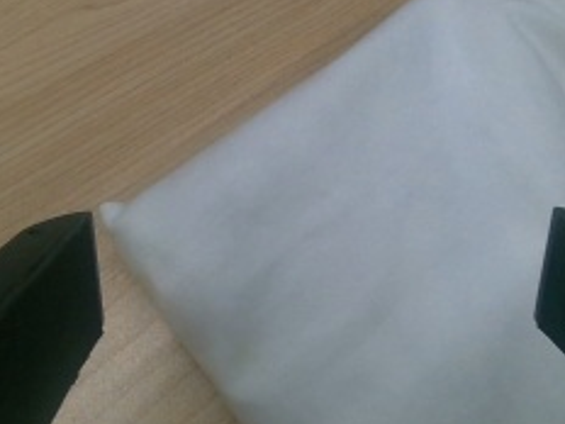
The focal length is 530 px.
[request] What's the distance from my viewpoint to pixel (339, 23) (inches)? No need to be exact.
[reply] Estimated at 8 in.
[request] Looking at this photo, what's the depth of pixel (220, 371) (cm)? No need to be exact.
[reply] Estimated at 14 cm.
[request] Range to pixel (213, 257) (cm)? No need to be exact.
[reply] That's 14 cm.
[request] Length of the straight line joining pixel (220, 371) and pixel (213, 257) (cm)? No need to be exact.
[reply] Estimated: 3 cm.
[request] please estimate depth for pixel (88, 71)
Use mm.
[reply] About 182 mm.
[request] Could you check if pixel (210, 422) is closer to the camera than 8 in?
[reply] Yes.
